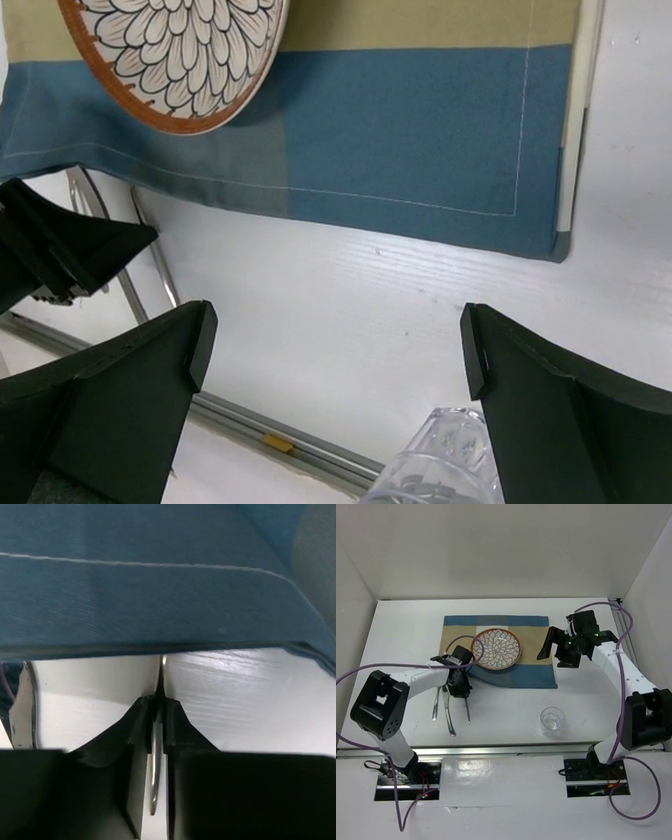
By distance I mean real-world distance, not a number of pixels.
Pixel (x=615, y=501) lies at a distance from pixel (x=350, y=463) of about fifteen inches.
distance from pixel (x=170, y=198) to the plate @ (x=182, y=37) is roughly five inches
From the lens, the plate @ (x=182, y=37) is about thirteen inches away.
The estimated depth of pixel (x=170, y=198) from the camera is sixteen inches.
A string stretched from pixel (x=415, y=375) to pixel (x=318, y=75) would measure eight inches.
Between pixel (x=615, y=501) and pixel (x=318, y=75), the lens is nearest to pixel (x=615, y=501).
